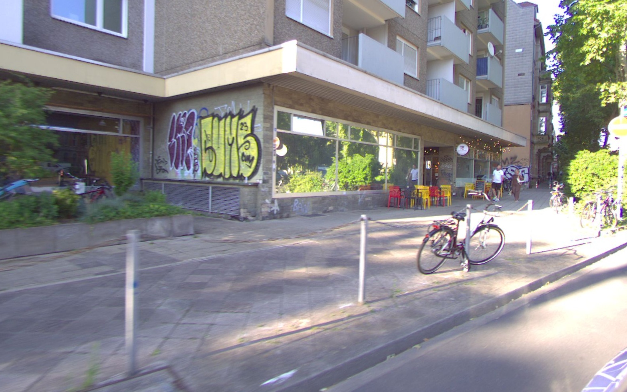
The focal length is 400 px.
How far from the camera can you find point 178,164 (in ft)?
41.2

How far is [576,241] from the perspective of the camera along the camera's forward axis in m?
8.79

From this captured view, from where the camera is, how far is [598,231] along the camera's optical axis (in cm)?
1014

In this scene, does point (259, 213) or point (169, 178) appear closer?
point (259, 213)

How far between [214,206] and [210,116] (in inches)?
106

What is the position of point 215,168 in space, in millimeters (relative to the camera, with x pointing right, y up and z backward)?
(-2884, 773, -11410)

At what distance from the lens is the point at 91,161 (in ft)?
52.5

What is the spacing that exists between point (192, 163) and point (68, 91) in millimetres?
4150

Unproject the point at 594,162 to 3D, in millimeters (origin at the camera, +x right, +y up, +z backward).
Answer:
(11861, 1388, -17421)

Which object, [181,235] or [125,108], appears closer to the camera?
[181,235]

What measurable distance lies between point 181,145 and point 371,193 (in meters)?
6.92

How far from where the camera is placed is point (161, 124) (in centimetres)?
1314

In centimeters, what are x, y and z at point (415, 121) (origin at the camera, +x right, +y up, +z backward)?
(447, 315, -1749)

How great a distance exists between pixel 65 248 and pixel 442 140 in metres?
17.8

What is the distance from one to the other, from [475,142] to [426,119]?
8592mm

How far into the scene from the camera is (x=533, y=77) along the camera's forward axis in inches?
1586

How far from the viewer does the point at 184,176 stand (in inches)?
487

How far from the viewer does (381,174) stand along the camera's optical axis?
27.0 meters

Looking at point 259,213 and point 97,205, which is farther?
point 259,213

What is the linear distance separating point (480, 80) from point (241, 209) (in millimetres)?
20959

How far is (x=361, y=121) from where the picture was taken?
1397cm

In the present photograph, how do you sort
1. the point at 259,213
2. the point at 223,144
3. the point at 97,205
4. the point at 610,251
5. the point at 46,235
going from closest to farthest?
the point at 46,235, the point at 97,205, the point at 610,251, the point at 259,213, the point at 223,144

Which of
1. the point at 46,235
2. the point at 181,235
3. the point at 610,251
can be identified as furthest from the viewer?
the point at 610,251
